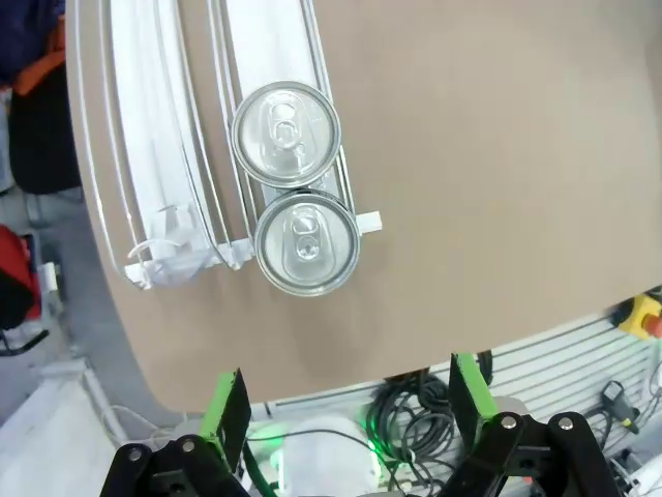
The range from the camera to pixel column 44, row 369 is 1298 millimetres.
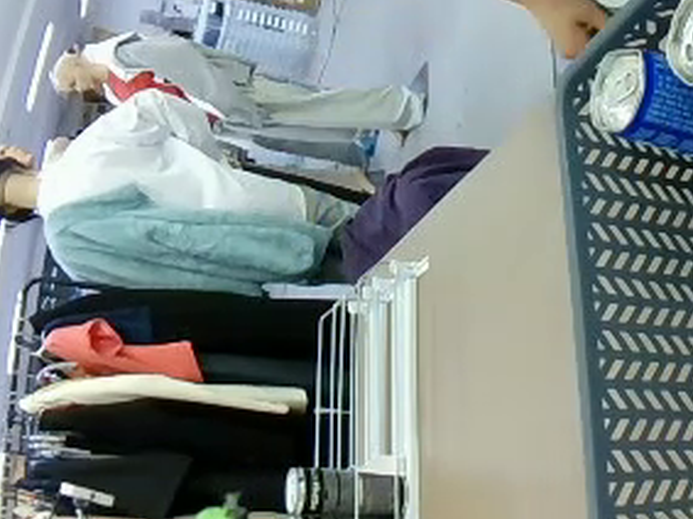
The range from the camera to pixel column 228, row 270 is 2447 millimetres.
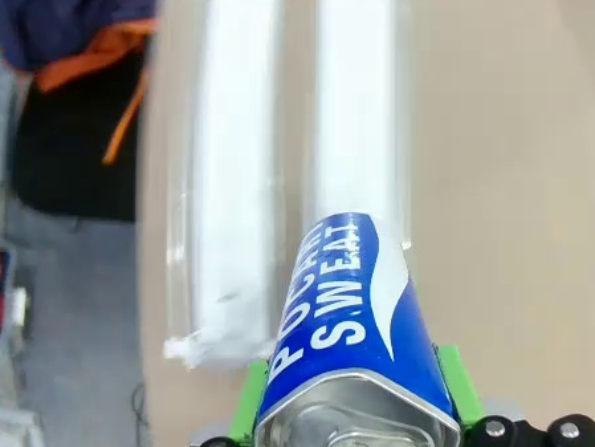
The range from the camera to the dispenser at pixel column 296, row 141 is 451 millimetres.
